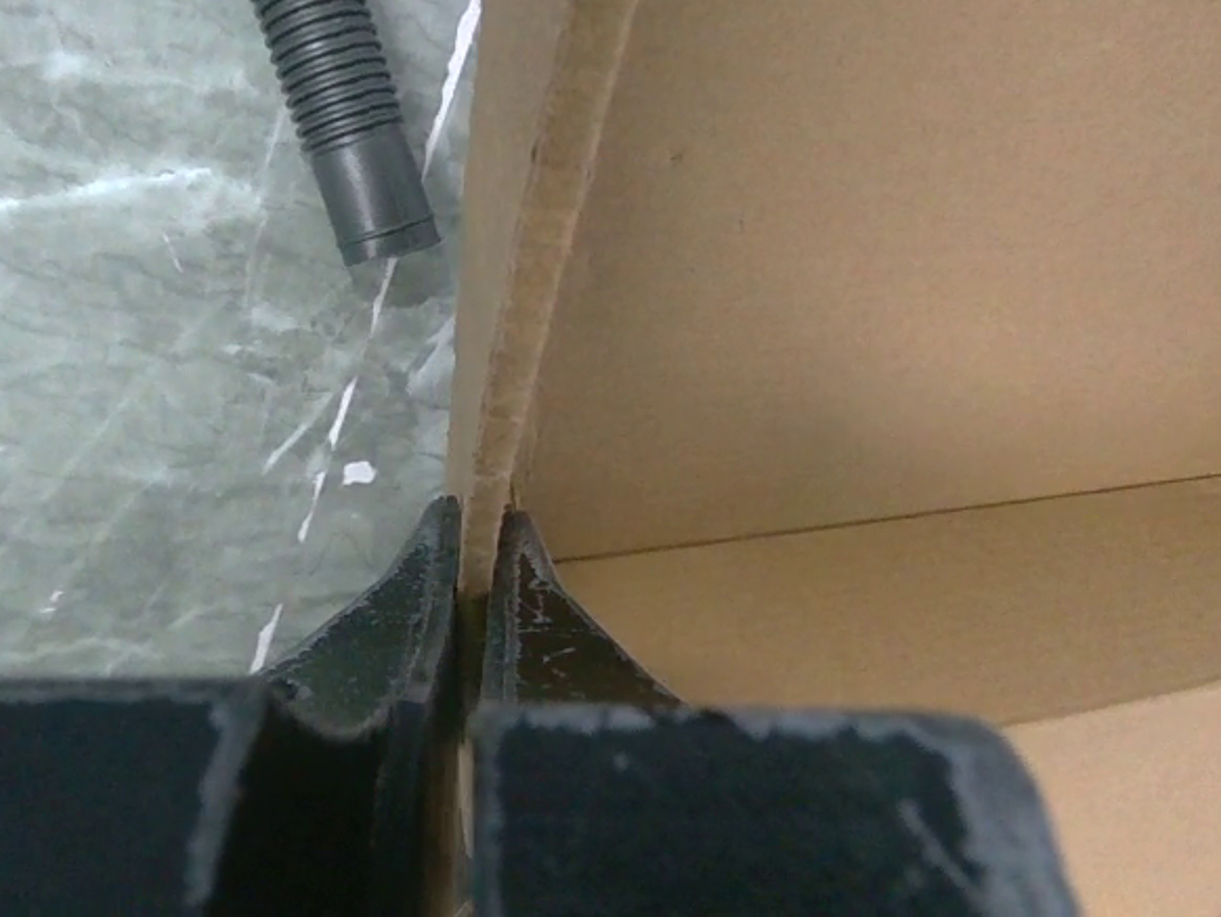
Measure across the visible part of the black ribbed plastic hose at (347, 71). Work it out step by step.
True size ≈ 2.3 cm
Opposite edges: (286, 92), (385, 59)
Size in the image = √((385 - 286)² + (92 - 59)²) = 104 px
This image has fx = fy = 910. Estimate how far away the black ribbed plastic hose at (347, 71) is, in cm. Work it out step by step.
Distance = focal length × true size / size in the image = 910 × 2.3 / 104 = 20.1 cm
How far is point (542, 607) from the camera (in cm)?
10.0
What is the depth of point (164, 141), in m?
0.204
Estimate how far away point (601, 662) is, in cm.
8.5
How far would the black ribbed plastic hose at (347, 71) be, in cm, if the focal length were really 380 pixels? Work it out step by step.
Distance = focal length × true size / size in the image = 380 × 2.3 / 104 = 8.4 cm
